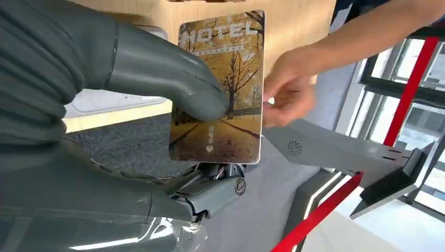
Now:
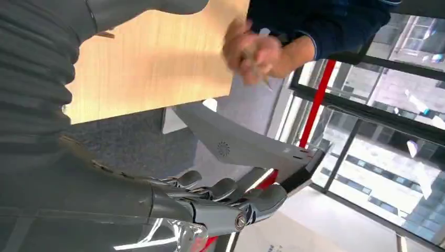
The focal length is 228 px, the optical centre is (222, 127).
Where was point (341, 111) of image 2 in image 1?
[430, 105]
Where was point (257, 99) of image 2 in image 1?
[323, 96]
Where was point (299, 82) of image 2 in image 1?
[372, 75]
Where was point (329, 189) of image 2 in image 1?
[416, 200]
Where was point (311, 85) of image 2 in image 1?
[386, 76]
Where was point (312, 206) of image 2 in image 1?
[393, 217]
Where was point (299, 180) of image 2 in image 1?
[397, 185]
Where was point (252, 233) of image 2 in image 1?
[319, 242]
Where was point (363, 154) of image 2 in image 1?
out of view
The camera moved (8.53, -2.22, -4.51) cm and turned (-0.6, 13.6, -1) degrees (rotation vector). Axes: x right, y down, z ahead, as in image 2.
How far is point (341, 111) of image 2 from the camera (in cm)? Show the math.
Match in image 1: (430, 105)
Lens distortion: small
Corrected for the turn = (430, 105) rotated by (0.6, -13.6, 1) degrees = (348, 109)
Parallax in x = 348 - 341 = 7 px, too small to triangulate
Estimated depth ≈ 310.5 cm
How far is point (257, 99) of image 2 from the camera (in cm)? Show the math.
Match in image 1: (323, 96)
Lens distortion: small
Corrected for the turn = (323, 96) rotated by (0.6, -13.6, 1) degrees = (264, 97)
Parallax in x = 264 - 257 = 7 px, too small to triangulate
Estimated depth ≈ 272.4 cm
